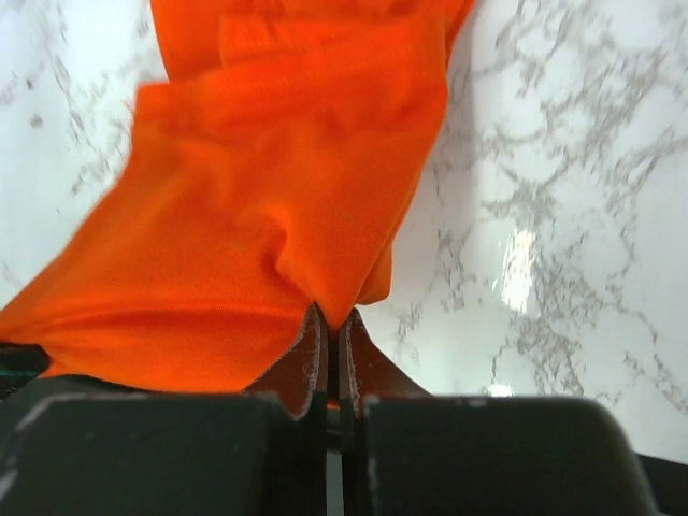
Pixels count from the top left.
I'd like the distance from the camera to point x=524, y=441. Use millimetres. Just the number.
32
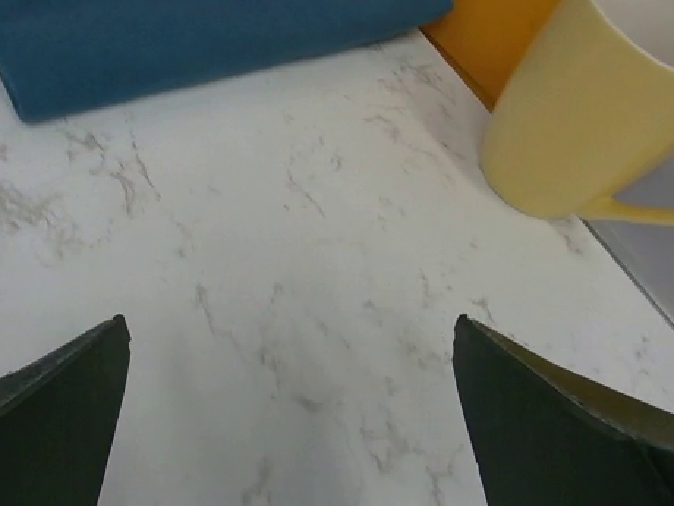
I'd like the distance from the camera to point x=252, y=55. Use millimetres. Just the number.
277
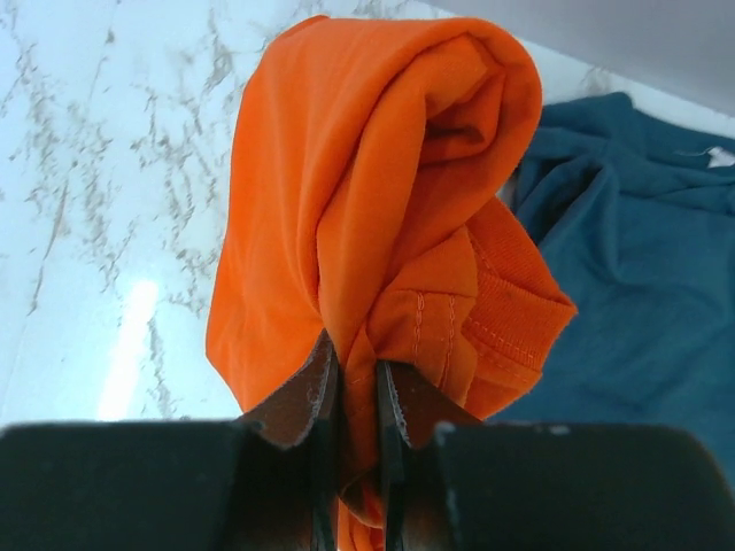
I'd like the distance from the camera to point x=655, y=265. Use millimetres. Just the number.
294
